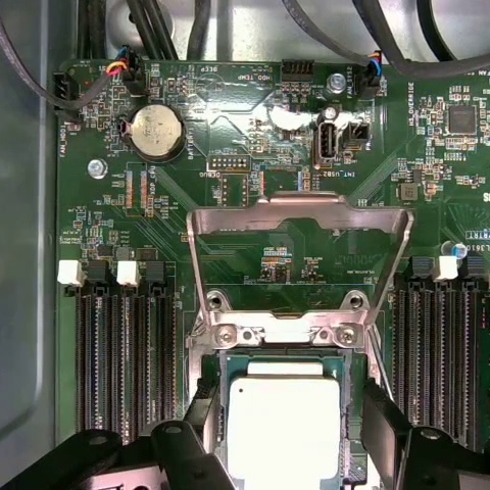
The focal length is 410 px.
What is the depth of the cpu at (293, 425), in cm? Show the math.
Physical size ≈ 4.2 cm
Edge pixels: (228, 425), (340, 425)
Apparent size = 340 − 228 = 112 px
Distance = focal length × physical size ÷ apparent size = 410 × 4.2 ÷ 112 = 15.4 cm
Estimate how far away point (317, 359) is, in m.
0.154
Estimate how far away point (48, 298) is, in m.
0.153
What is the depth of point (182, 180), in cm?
16.0
